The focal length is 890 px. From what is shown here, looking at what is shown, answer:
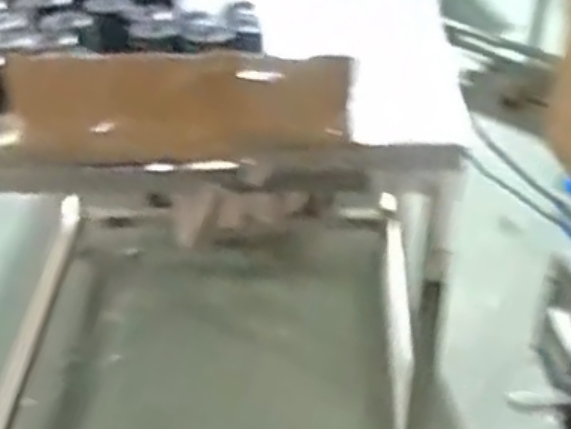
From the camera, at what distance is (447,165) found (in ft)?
3.59

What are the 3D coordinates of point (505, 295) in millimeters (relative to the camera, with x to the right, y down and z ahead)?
(476, 174, 1905)

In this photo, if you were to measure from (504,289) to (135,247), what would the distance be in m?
0.86

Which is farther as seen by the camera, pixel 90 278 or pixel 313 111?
pixel 90 278

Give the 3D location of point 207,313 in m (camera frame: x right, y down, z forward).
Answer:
(-0.166, 0.209, 1.867)

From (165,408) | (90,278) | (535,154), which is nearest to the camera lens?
(165,408)

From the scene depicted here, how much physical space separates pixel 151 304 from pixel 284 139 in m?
0.89

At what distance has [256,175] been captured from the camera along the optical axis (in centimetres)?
114.4

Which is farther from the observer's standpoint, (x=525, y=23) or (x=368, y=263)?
(x=525, y=23)

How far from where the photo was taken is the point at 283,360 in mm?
1816

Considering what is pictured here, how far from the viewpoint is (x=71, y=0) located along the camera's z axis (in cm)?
138.8

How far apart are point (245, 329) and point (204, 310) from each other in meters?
0.10

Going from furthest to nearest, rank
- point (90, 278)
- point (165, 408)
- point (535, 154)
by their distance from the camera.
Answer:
point (535, 154) → point (90, 278) → point (165, 408)

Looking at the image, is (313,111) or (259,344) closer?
(313,111)

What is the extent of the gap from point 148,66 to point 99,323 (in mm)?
919

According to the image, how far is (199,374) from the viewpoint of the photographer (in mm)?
1815

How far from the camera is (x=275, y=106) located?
1077 millimetres

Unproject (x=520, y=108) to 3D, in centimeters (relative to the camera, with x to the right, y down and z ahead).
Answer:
(70.7, -31.8, 267.5)

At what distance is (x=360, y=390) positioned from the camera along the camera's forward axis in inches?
70.93

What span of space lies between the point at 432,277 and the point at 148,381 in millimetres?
763

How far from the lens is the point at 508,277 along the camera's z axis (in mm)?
1937

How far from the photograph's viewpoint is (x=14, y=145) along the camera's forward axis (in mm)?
1164

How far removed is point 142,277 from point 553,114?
121.6 centimetres
